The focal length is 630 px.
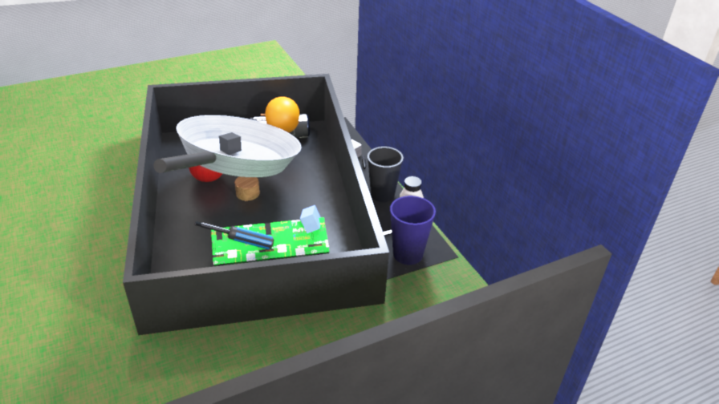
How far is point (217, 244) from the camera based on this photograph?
1.043 m

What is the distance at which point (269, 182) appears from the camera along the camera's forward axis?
4.295ft

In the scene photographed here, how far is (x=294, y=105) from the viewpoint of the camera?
4.411ft

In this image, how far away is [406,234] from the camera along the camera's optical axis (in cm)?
107.9

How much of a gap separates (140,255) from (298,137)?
1.710 feet

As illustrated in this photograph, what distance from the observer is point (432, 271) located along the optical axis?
1.126 m

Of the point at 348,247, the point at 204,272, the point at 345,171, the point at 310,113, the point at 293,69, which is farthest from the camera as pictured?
the point at 293,69

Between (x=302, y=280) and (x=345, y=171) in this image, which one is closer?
(x=302, y=280)

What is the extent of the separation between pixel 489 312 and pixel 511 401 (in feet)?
0.865

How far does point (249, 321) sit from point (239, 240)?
132mm

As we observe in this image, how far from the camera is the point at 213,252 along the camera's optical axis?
1035 mm

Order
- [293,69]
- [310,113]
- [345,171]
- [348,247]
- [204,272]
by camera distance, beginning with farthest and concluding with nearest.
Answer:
[293,69]
[310,113]
[345,171]
[348,247]
[204,272]

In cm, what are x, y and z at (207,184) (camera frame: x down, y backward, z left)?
(-3.6, -129.6, 31.3)

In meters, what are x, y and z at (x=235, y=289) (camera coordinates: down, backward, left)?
(0.136, -0.973, 0.192)

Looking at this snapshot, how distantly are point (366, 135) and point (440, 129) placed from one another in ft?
1.631

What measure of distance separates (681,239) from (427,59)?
144.7cm

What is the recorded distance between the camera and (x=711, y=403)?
6.160 ft

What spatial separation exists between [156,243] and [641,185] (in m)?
0.871

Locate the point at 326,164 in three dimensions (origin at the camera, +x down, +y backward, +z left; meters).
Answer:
(-0.081, -1.364, 0.072)

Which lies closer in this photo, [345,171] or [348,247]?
[348,247]

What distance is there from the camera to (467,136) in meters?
1.555

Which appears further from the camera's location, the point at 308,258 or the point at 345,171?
the point at 345,171

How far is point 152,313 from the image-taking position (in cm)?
97.1
